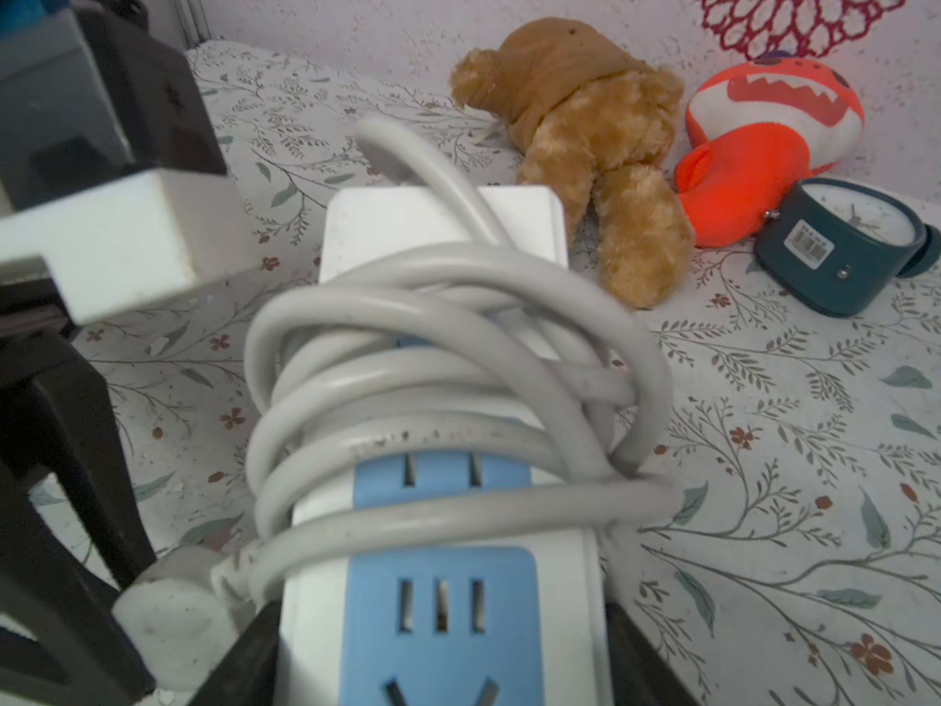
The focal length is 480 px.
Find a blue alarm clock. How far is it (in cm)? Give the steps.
Pixel: (839, 239)
Edge pixels: (802, 300), (885, 194)
Size in pixels = √((885 - 802)² + (300 - 194)²) = 135 px
True size ≈ 9.9 cm
Depth = focal length × true size / size in pixels = 480 × 9.9 / 135 = 35.2 cm
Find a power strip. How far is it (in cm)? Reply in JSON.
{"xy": [446, 689], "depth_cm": 7.1}
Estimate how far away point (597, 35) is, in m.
0.413
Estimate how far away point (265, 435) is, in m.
0.087
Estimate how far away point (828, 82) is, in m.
0.381
